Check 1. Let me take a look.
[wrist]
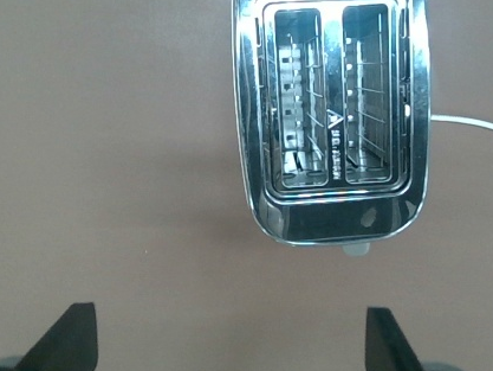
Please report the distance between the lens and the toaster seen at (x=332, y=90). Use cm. Around 35.3 cm
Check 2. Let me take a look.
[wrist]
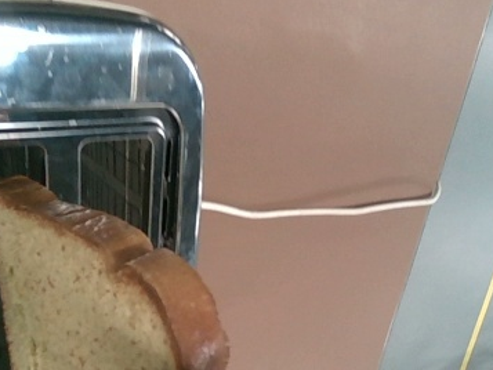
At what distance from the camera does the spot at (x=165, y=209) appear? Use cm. Around 28.7 cm
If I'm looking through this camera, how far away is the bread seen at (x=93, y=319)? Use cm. Around 16.8 cm
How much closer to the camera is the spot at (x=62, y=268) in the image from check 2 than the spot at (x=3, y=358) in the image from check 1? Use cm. 45.3 cm
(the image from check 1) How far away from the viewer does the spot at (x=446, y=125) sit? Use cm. Around 53.8 cm
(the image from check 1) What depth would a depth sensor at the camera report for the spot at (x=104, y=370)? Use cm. Around 63.3 cm
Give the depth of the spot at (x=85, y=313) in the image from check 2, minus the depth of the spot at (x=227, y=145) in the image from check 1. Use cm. -38.2 cm
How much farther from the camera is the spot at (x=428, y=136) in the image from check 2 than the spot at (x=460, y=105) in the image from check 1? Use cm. 17.5 cm
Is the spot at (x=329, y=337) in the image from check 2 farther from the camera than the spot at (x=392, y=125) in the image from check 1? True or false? True
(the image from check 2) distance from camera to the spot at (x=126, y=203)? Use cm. Around 29.8 cm
